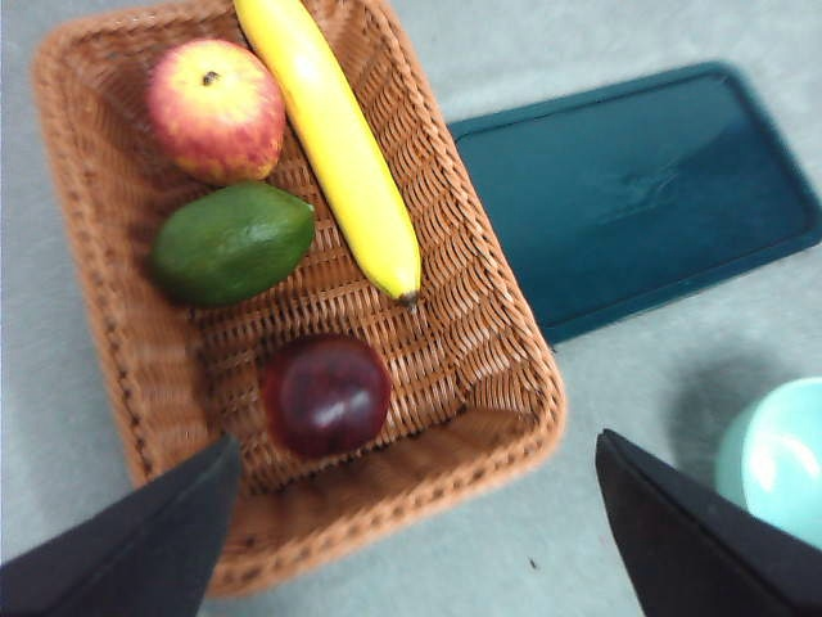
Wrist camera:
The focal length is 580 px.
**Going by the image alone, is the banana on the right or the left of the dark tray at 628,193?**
Left.

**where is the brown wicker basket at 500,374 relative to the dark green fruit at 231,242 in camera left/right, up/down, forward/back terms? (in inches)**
5.2 inches right, then 2.6 inches down, then 1.1 inches forward.

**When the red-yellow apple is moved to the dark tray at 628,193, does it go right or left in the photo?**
Right.

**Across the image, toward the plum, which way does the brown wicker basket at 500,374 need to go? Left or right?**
Left.

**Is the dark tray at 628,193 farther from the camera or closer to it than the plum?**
Farther.

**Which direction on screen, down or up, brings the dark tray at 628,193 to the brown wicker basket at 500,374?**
Down.

